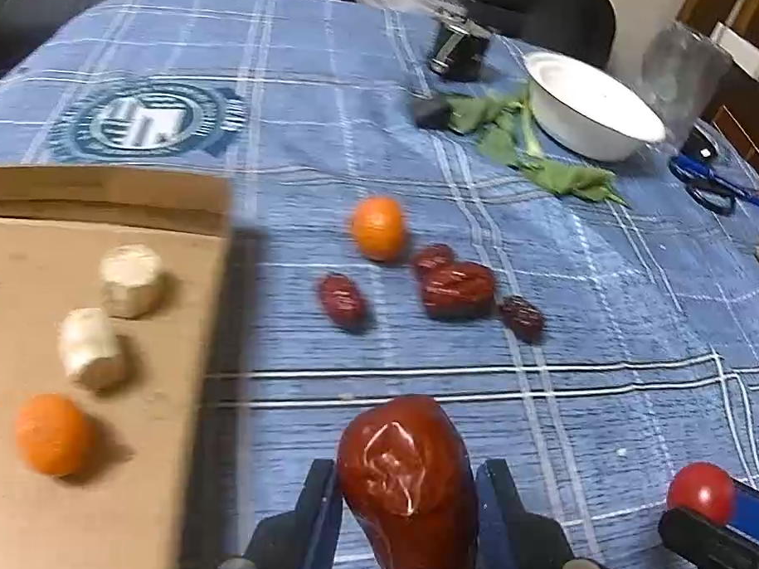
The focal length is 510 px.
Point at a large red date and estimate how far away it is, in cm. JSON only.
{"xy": [411, 503], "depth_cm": 9.8}
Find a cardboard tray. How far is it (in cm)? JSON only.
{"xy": [165, 351], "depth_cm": 21.4}
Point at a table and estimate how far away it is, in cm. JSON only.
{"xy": [620, 302], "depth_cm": 31.5}
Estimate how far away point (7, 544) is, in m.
0.14
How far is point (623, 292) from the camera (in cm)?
31.6
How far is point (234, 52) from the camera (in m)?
0.40
